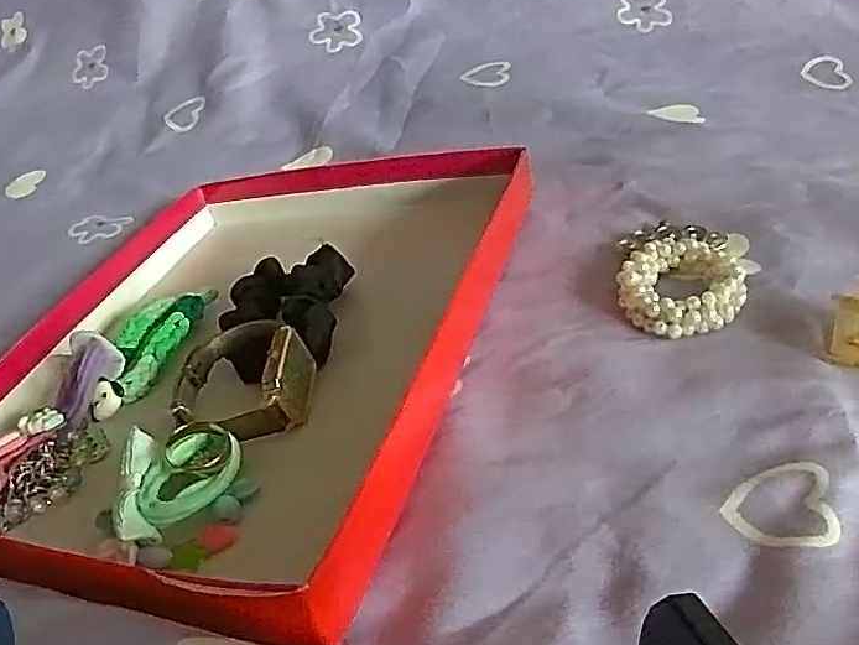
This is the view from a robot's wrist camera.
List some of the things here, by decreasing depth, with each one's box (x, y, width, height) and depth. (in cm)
green hair clip: [110, 288, 108, 116]; 35.7 cm
black scrunchie: [219, 244, 136, 141]; 31.6 cm
purple scrunchie: [54, 331, 71, 100]; 30.9 cm
pearl bracelet: [616, 224, 130, 115]; 29.4 cm
wristwatch: [171, 319, 146, 122]; 27.6 cm
mint green hair tie: [132, 422, 109, 107]; 25.6 cm

